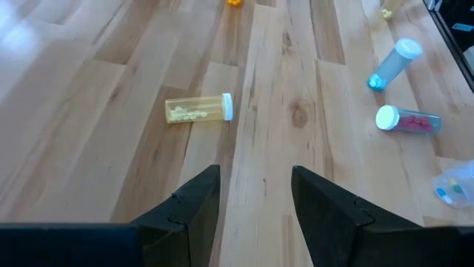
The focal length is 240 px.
the yellow bottle seen at (201, 108) forward separation from the fingertips along the gripper's axis ... 6 in
fingertip-to-white cap seen at (409, 48) lateral offset ... 7 in to the right
the yellow bottle seen at (201, 108) lateral side vs the fingertips ... left
fingertips to the white cap seen at (409, 48) along approach axis ... 7 in
